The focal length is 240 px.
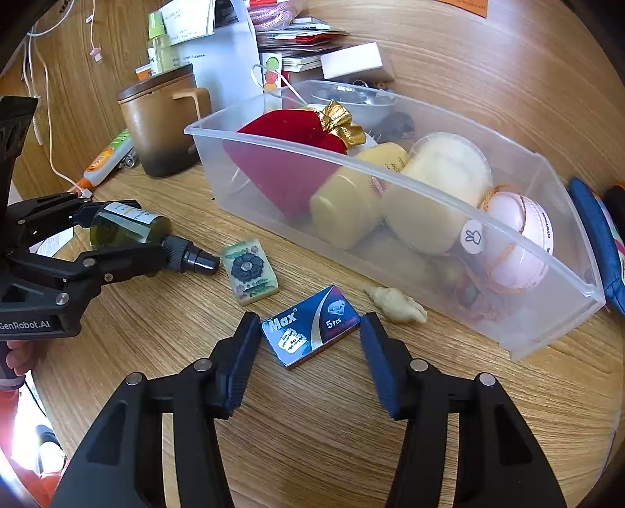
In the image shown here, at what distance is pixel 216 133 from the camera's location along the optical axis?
11.5 centimetres

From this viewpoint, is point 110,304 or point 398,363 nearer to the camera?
point 398,363

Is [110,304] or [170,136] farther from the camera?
[170,136]

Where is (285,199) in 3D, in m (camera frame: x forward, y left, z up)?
(0.129, 0.013, 0.033)

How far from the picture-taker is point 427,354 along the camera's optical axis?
0.113 metres

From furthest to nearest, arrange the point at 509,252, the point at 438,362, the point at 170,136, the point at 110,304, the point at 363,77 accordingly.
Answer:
1. the point at 363,77
2. the point at 170,136
3. the point at 110,304
4. the point at 438,362
5. the point at 509,252

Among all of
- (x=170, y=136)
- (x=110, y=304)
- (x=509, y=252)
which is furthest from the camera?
(x=170, y=136)

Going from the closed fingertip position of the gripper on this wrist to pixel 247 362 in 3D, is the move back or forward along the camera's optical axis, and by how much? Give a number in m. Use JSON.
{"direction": "back", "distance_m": 0.040}

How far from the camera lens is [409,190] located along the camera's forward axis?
0.081m

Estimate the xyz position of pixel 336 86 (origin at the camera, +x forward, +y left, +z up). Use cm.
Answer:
(19.9, -2.8, 17.6)

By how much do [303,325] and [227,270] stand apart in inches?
2.14

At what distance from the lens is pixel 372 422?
9.3 centimetres

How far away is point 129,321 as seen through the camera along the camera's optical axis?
12.3cm

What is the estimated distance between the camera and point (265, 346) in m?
0.119

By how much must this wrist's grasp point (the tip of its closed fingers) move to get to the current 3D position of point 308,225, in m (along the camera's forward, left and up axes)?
(0.008, 0.001, 0.056)

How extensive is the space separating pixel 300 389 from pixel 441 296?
0.285 feet

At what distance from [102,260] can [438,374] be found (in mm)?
153

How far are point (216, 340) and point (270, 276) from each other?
47 millimetres

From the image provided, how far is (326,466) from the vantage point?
0.080 m

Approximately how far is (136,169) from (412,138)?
1.101ft

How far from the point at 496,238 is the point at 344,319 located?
3.21 inches

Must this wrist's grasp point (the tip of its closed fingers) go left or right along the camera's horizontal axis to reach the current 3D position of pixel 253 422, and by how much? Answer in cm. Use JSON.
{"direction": "left", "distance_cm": 2.7}

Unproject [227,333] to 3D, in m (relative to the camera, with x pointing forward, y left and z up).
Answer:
(0.122, 0.044, -0.040)

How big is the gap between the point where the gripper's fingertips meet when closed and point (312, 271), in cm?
3.5

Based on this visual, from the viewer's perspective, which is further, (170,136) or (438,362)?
(170,136)

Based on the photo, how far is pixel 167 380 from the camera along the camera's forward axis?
6.5 centimetres

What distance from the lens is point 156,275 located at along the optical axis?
145mm
